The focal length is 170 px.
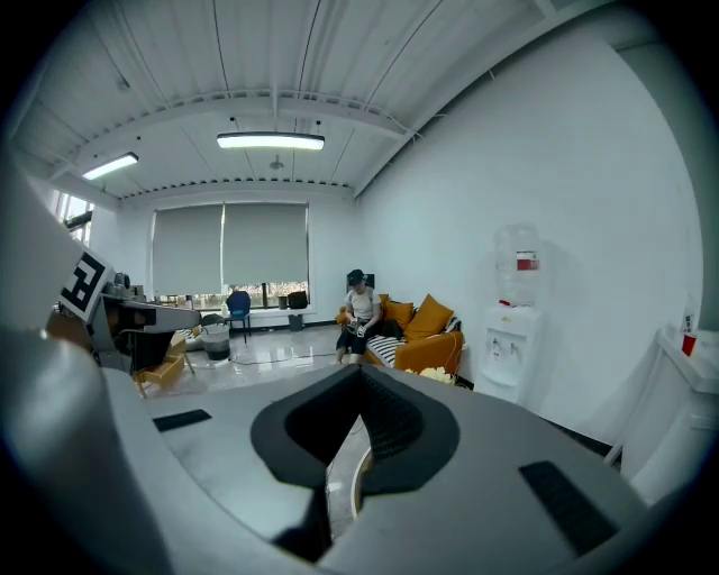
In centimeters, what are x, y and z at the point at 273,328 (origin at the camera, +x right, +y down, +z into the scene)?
(-170.3, 93.2, 302.5)

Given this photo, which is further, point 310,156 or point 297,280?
point 297,280

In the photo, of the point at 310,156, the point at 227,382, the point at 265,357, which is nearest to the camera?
the point at 227,382

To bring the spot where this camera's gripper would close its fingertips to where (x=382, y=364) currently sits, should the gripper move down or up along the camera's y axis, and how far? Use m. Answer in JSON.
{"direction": "down", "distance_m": 0.632}

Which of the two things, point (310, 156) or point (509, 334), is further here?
point (310, 156)

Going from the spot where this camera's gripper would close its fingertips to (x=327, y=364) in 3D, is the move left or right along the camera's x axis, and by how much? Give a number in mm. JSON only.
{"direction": "left", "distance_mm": 394}

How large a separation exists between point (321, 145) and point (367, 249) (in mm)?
1917

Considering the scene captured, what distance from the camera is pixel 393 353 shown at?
1373mm

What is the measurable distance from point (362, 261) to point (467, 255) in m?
2.343

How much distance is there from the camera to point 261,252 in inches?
118.73

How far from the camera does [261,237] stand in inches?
117.94

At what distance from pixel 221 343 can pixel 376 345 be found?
195.1 centimetres

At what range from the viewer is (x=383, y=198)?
8.149ft

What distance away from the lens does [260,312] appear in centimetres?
294.5

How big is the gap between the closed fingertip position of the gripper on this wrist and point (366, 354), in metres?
1.654

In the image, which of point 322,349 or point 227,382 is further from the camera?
point 322,349

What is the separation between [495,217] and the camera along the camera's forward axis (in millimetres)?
1009

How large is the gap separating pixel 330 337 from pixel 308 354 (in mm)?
648

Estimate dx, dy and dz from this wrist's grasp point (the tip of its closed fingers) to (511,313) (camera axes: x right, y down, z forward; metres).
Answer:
(0.812, 0.127, 0.627)

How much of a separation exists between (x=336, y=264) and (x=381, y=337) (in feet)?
6.683

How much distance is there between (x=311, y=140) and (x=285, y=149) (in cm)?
84.8

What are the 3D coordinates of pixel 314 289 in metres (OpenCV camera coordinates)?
(-0.937, 0.172, 3.285)

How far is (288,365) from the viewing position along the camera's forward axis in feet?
5.911

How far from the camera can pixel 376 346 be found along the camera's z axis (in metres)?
1.557

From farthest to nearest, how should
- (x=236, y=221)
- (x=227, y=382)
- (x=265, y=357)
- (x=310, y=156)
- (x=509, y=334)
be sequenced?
1. (x=236, y=221)
2. (x=310, y=156)
3. (x=265, y=357)
4. (x=227, y=382)
5. (x=509, y=334)

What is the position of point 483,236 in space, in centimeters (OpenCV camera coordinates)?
(93.2, -33.7, 112.2)

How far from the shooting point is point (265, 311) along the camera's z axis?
2983mm
